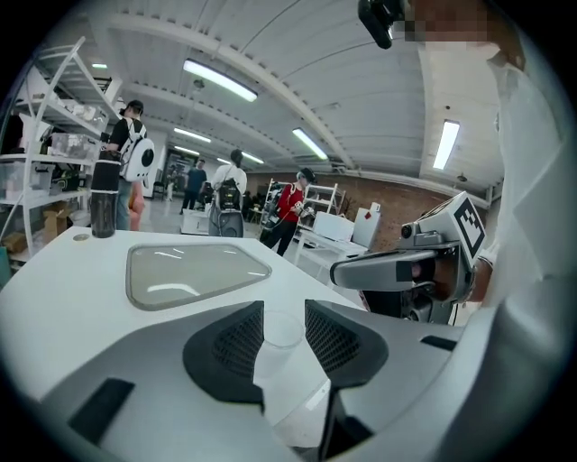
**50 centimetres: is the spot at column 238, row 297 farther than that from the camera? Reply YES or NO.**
NO

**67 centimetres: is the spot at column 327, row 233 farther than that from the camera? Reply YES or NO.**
YES

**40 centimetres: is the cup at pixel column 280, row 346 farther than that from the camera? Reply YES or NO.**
NO

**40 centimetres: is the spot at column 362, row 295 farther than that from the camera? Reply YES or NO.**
NO

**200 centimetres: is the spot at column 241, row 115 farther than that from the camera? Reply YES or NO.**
YES

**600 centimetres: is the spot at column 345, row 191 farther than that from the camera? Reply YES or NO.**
NO

